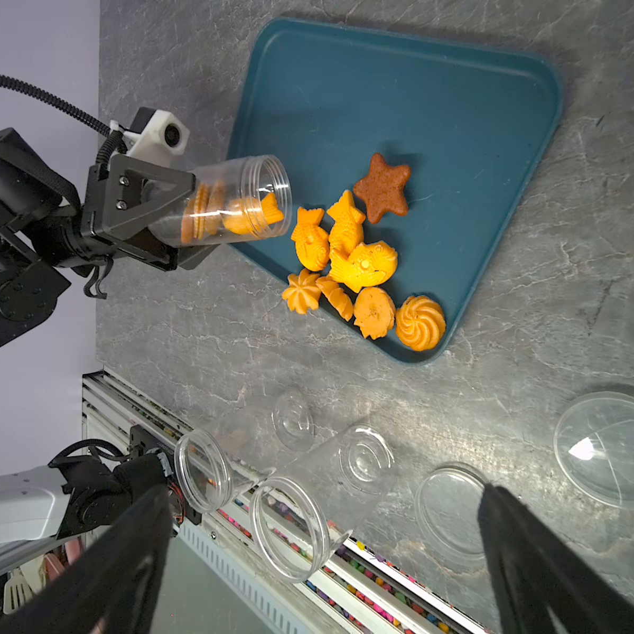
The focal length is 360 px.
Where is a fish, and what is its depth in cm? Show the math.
Position in the image: (369, 267)
Edges: (328, 274), (397, 260)
Span in pixels = √((397 - 328)² + (274 - 260)²) = 70 px
Actual span ≈ 6.0 cm
Depth = focal length · actual span / span in pixels = 360 · 6.0 / 70 = 30.9 cm
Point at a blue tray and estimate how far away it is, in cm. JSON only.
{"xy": [347, 93], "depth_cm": 32.3}
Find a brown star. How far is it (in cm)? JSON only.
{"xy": [380, 188], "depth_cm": 29.1}
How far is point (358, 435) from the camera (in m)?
0.338
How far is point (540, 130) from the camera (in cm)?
23.7
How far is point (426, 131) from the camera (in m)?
0.282
